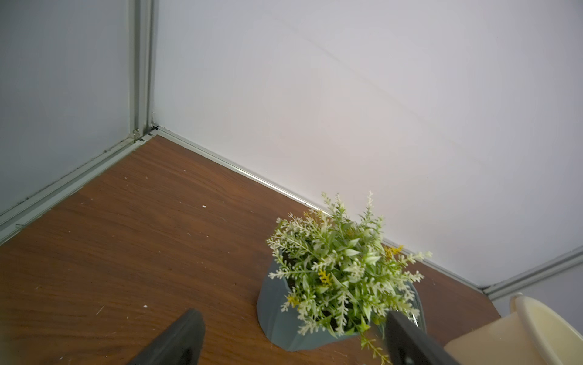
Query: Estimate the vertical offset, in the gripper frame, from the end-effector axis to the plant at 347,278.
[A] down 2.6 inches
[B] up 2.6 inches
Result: A
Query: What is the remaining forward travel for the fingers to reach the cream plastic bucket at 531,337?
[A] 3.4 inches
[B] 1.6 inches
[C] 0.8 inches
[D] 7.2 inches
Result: A
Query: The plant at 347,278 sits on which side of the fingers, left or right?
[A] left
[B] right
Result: B
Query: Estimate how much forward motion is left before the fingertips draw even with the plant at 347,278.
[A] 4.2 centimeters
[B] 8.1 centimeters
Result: B
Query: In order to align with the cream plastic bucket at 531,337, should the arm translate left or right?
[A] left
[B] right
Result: B
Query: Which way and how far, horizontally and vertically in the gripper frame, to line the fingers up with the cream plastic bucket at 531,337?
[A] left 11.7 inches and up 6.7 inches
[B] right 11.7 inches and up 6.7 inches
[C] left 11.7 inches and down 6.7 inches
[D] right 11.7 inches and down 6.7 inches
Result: D
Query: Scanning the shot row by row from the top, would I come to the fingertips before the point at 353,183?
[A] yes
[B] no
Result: B
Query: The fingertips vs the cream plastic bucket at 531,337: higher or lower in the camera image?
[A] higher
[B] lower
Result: A
